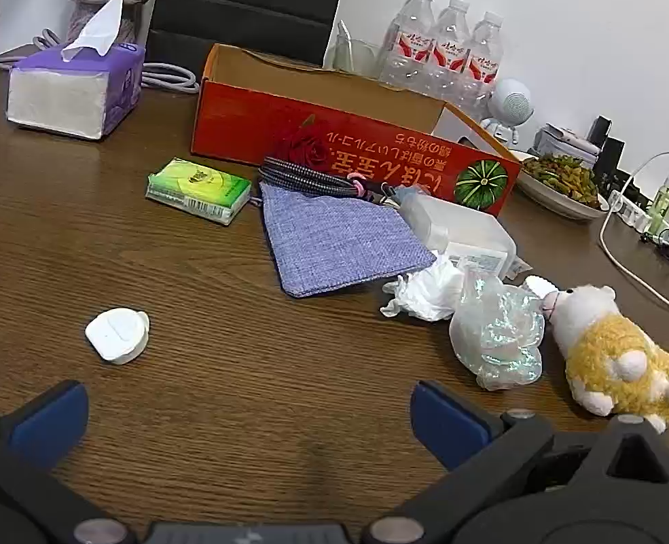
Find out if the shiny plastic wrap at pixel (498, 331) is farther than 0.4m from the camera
no
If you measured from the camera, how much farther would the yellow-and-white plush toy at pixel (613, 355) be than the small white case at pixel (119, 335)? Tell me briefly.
About 0.057m.
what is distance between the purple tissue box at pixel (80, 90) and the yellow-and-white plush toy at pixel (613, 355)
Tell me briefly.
Roughly 0.456m in a straight line.
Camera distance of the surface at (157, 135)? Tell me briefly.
Around 0.461m.
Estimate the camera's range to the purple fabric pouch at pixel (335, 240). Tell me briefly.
It's 0.338m away.
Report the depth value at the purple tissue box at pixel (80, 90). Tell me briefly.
It's about 0.381m away.
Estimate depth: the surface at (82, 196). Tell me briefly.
0.330m.
